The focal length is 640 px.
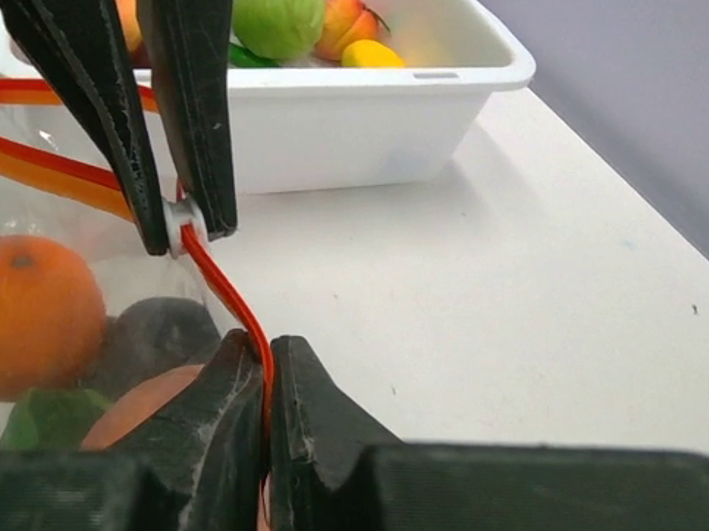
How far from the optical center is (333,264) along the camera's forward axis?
0.532 meters

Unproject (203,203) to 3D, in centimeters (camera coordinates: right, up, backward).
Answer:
(-3.6, 1.5, -14.9)

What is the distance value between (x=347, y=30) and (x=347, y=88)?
0.268 metres

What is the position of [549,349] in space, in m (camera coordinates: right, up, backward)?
(0.156, -0.068, -0.535)

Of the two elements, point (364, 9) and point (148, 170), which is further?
point (364, 9)

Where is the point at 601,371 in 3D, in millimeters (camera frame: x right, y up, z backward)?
(196, -86, -534)

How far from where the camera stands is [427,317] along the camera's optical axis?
0.523 meters

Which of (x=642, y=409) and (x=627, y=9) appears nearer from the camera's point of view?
(x=642, y=409)

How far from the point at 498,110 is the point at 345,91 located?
356mm

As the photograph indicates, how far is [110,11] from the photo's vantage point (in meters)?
0.122

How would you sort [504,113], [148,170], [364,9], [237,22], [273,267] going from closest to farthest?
[148,170]
[273,267]
[237,22]
[364,9]
[504,113]

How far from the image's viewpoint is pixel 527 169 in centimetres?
69.3

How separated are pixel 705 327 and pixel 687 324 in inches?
0.70

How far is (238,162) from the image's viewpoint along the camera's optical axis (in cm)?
50.2

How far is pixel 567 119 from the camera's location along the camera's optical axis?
2.698 ft

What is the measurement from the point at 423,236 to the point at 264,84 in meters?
0.222

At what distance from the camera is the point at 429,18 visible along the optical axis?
2.112 ft

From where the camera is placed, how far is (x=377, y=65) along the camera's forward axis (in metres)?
0.654

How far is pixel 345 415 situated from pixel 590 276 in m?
0.554

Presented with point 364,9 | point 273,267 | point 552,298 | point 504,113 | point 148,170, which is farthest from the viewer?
point 504,113

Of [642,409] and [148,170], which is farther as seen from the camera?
[642,409]

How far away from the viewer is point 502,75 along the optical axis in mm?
510

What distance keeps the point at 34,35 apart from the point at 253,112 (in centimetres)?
32.8
